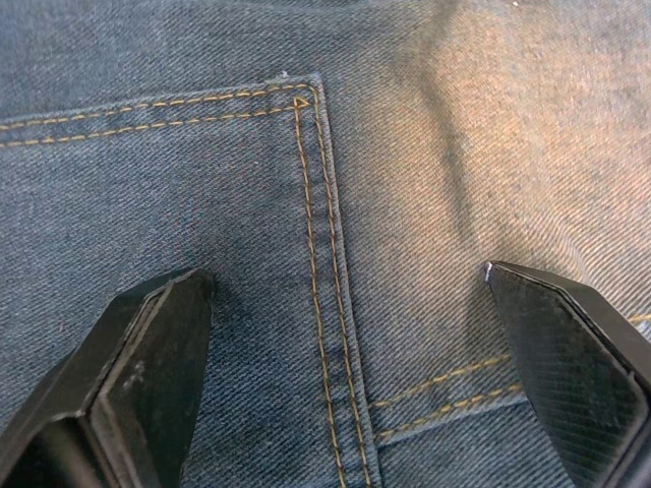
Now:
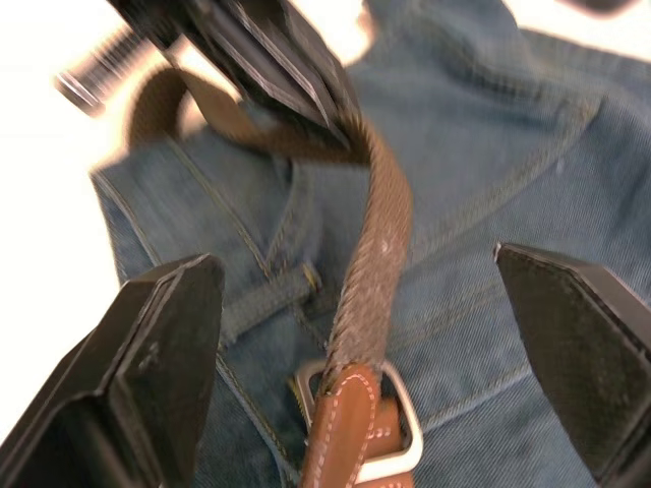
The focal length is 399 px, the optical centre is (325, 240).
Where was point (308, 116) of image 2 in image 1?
out of view
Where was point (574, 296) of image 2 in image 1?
on the gripper
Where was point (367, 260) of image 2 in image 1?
moved
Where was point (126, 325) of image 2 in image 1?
on the gripper
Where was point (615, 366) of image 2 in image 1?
on the gripper
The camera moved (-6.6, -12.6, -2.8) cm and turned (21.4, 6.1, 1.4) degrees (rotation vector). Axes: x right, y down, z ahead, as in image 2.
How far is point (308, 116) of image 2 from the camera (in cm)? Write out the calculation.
In image 1: out of view, so can't triangulate
Estimated depth ~ 12.8 cm
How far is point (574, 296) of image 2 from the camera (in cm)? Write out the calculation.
In image 1: it moves with the camera, so can't triangulate
Estimated depth ~ 7.0 cm
